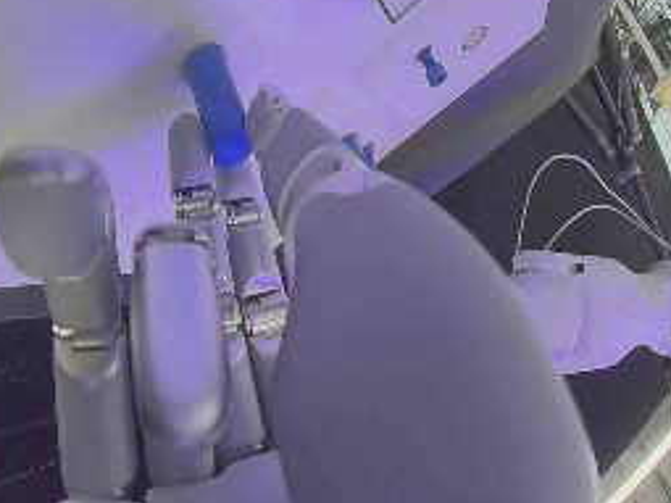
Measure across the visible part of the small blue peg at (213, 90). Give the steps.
True size ~ 4.6 cm
Edge pixels: (199, 45), (236, 163)
Size in the image = sqrt((236 - 199)**2 + (163 - 45)**2) = 124 px
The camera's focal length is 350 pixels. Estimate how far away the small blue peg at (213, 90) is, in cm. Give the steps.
Distance from the camera = focal length * true size / size in the image = 350 * 4.6 / 124 = 13.0 cm
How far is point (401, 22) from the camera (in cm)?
18.9
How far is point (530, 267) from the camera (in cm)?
36.5
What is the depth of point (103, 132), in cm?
14.5
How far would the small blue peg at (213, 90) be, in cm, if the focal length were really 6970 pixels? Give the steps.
Distance from the camera = focal length * true size / size in the image = 6970 * 4.6 / 124 = 258.6 cm
